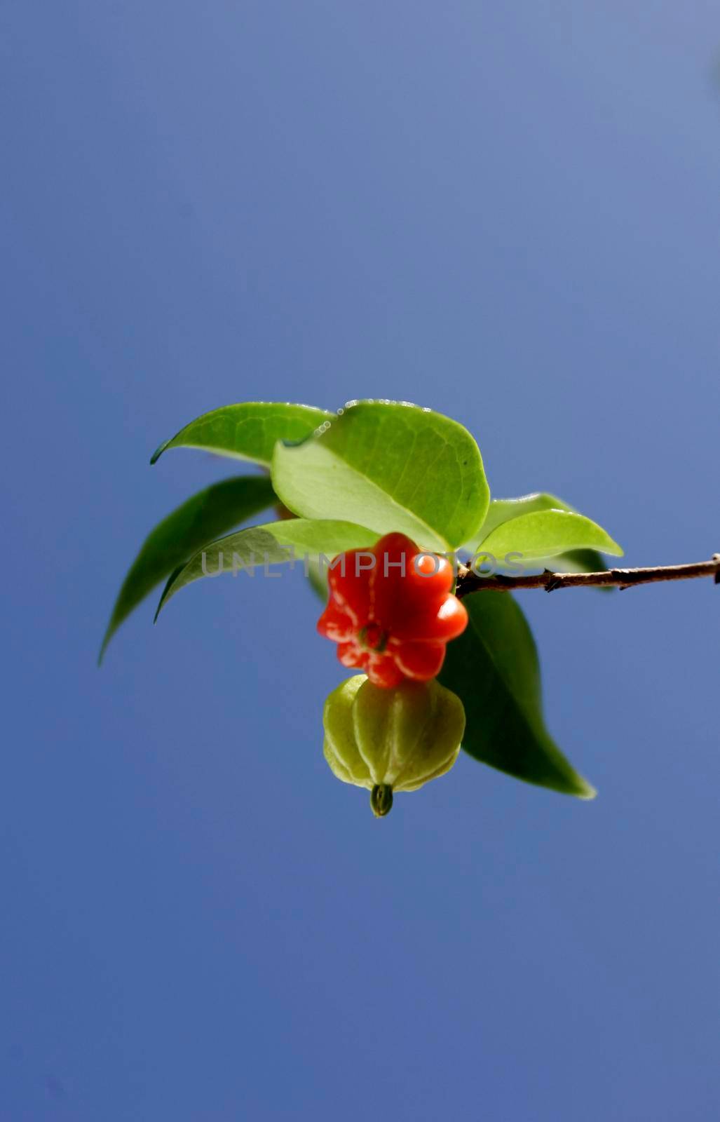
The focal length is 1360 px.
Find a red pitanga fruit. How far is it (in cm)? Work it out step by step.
Pixel: (392, 611)
Edge pixels: (375, 547), (415, 680)
Span in the image = sqrt((415 - 375)^2 + (680 - 547)^2) = 139 px
True span: about 2.1 cm
Depth = focal length * true span / span in the image = 1360 * 2.1 / 139 = 20.5 cm
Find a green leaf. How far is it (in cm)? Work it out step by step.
Pixel: (269, 550)
Edge pixels: (170, 577), (370, 530)
Span in the image = sqrt((370 - 170)^2 + (577 - 530)^2) = 205 px
True span: about 3.4 cm
Depth = focal length * true span / span in the image = 1360 * 3.4 / 205 = 22.6 cm
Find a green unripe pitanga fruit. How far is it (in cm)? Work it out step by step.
Pixel: (392, 735)
Edge pixels: (324, 744), (465, 726)
Span in the image = sqrt((465 - 324)^2 + (744 - 726)^2) = 142 px
True span: about 2.2 cm
Depth = focal length * true span / span in the image = 1360 * 2.2 / 142 = 21.1 cm
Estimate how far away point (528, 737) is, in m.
0.234
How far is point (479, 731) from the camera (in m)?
0.235
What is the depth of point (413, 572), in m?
0.207
